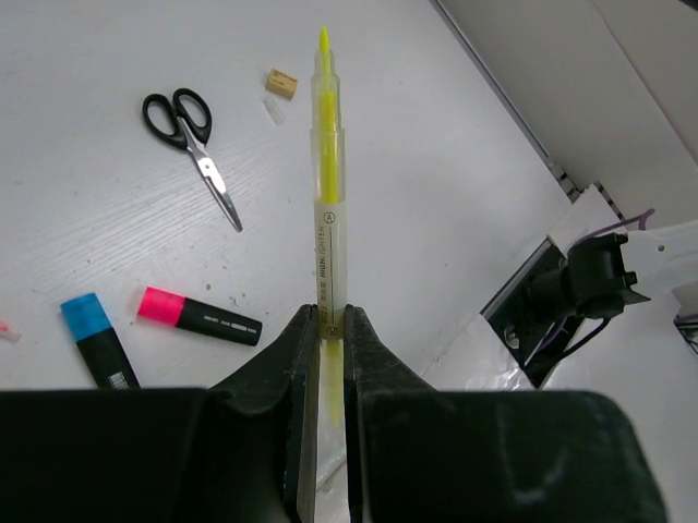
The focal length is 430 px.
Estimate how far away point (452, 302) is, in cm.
51.9
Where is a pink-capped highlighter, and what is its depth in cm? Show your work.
Location: (166, 307)
Opposite edges: (142, 300), (259, 336)
Size in pixels = √((259 − 142)² + (336 − 300)²) = 122 px
Physical size ≈ 10.2 cm
Depth = focal length × physical size / size in pixels = 430 × 10.2 / 122 = 36.0 cm
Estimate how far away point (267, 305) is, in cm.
41.2
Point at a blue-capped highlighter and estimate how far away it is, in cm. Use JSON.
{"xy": [95, 338], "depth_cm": 32.5}
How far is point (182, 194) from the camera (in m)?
0.405
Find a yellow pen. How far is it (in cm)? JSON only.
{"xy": [328, 133], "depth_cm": 11.6}
